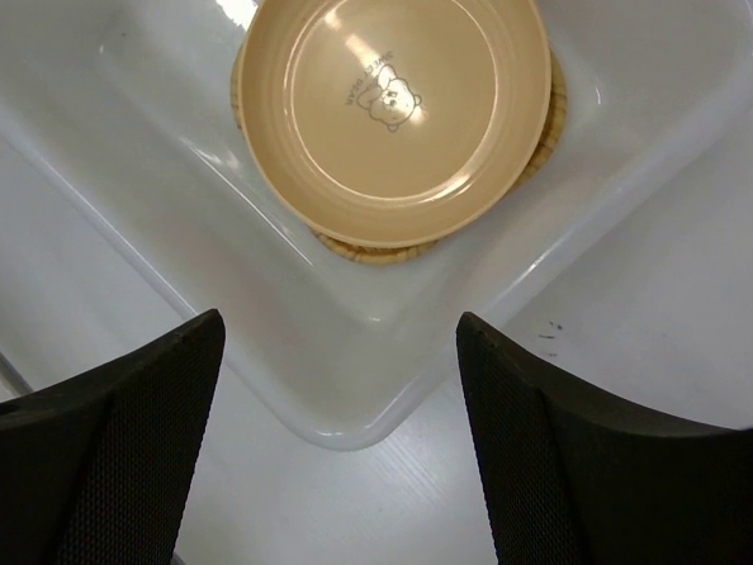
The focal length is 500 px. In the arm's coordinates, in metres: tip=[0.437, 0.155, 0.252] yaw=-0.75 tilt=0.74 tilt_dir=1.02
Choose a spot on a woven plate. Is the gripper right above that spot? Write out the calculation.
Woven plate: at (366, 251)
Where the gripper would land: (402, 246)
Offset right in the image ~ -0.027 m
Offset up in the image ~ -0.008 m
Image right, in the arm's axes = (cos(yaw), sin(yaw)) = (cos(-0.75), sin(-0.75)) = (0.732, -0.682)
Image up, in the arm's axes = (-sin(yaw), cos(yaw)) = (0.682, 0.732)
Move = offset right * image right + offset up * image up = -0.027 * (0.732, -0.682) + (-0.008) * (0.682, 0.732) = (-0.025, 0.013) m
New position = tip + move = (0.437, 0.155) + (-0.025, 0.013) = (0.412, 0.168) m
Distance to move = sqrt((-0.025)**2 + 0.013**2) = 0.028 m
Lined up (within 0.02 m)? 0.028 >= 0.02, so no
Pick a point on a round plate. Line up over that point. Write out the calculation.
Round plate: at (392, 90)
Where the gripper would land: (402, 246)
Offset right in the image ~ -0.010 m
Offset up in the image ~ 0.103 m
Image right, in the arm's axes = (cos(yaw), sin(yaw)) = (cos(-0.75), sin(-0.75)) = (0.732, -0.682)
Image up, in the arm's axes = (-sin(yaw), cos(yaw)) = (0.682, 0.732)
Move = offset right * image right + offset up * image up = -0.010 * (0.732, -0.682) + 0.103 * (0.682, 0.732) = (0.063, 0.082) m
New position = tip + move = (0.437, 0.155) + (0.063, 0.082) = (0.500, 0.237) m
Distance to move = sqrt(0.063**2 + 0.082**2) = 0.103 m
Lined up already (within 0.02 m)? 0.103 >= 0.02, so no
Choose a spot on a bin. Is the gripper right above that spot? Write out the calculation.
Bin: at (322, 432)
Where the gripper would land: (402, 246)
Offset right in the image ~ -0.035 m
Offset up in the image ~ -0.096 m
Image right, in the arm's axes = (cos(yaw), sin(yaw)) = (cos(-0.75), sin(-0.75)) = (0.732, -0.682)
Image up, in the arm's axes = (-sin(yaw), cos(yaw)) = (0.682, 0.732)
Move = offset right * image right + offset up * image up = -0.035 * (0.732, -0.682) + (-0.096) * (0.682, 0.732) = (-0.091, -0.046) m
New position = tip + move = (0.437, 0.155) + (-0.091, -0.046) = (0.346, 0.109) m
Distance to move = sqrt((-0.091)**2 + (-0.046)**2) = 0.102 m
Lined up (within 0.02 m)? 0.102 >= 0.02, so no
